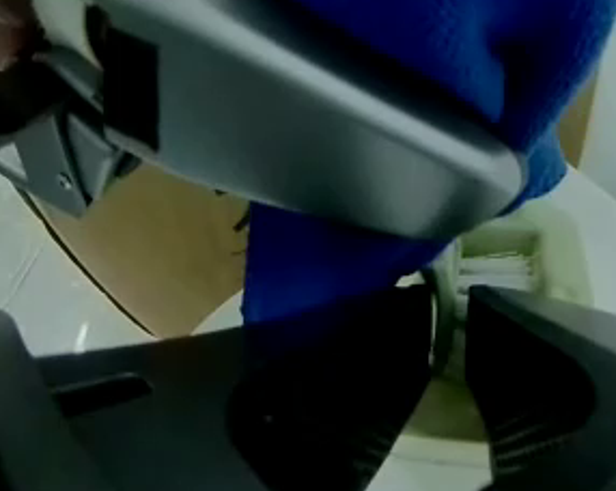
<question>From where the camera is, is the point at [227, 231] the more distant one compared to the point at [608, 171]? True or false?</question>
<answer>True</answer>
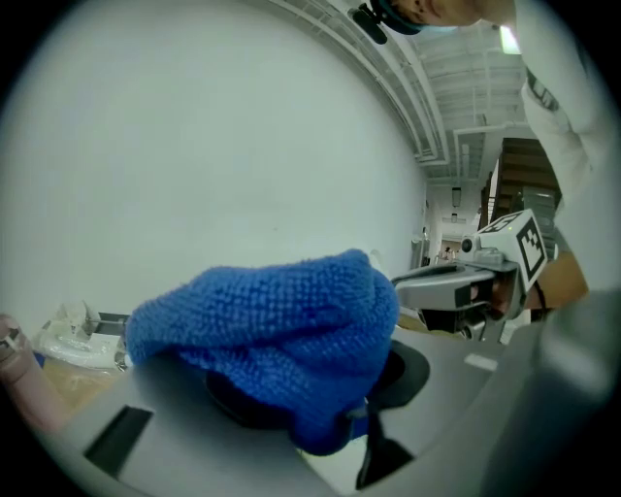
<question>From where the camera is, is the point at [429, 204] the more distant one compared to the point at [336, 192]? True or false?</question>
<answer>True</answer>
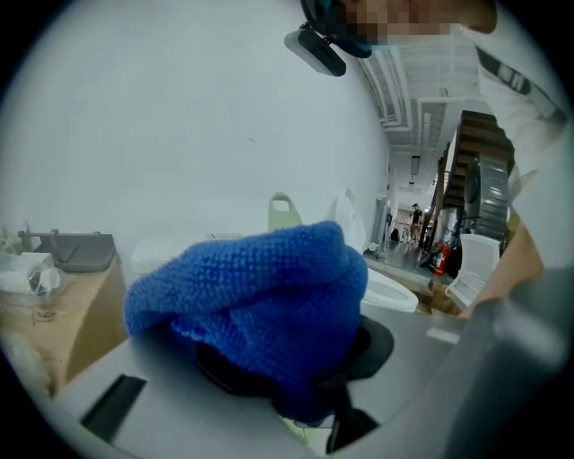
<question>From where the camera is, is the point at [368, 124] the more distant one compared to the point at [230, 172]? True or false?</question>
<answer>True</answer>
